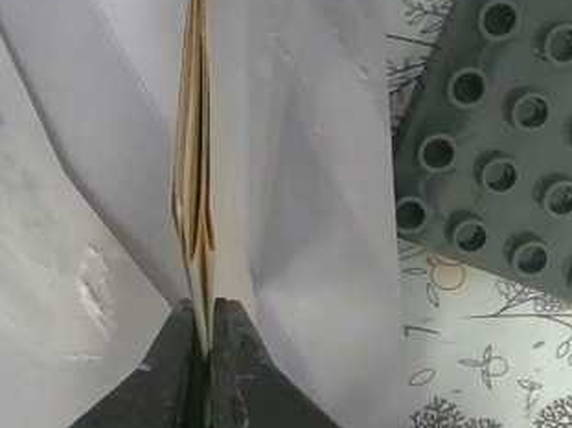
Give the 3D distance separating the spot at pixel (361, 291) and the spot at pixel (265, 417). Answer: Close to 117 millimetres.
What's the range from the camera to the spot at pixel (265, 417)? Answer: Maybe 88 millimetres.
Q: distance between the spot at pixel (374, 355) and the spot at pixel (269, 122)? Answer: Around 68 millimetres.
